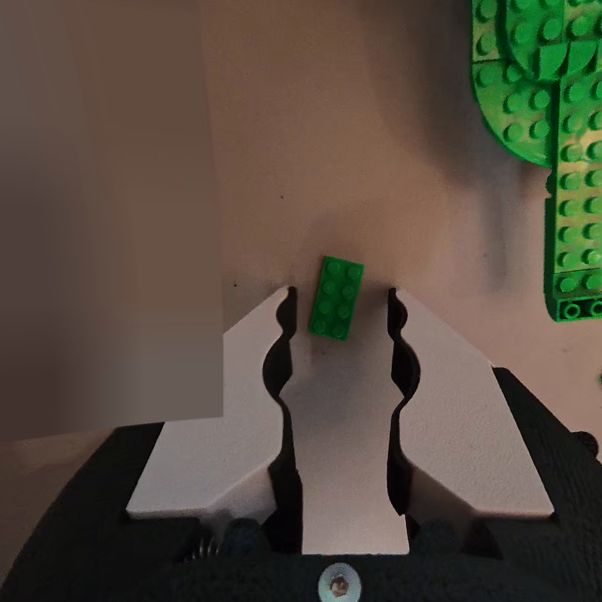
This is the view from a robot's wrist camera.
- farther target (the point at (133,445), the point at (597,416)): The point at (597,416)
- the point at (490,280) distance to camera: 148 millimeters
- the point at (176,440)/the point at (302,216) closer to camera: The point at (176,440)
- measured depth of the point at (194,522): 62 millimeters
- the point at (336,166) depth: 149 millimeters
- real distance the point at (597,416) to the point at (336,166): 154 millimeters
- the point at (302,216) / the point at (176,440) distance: 101 millimeters
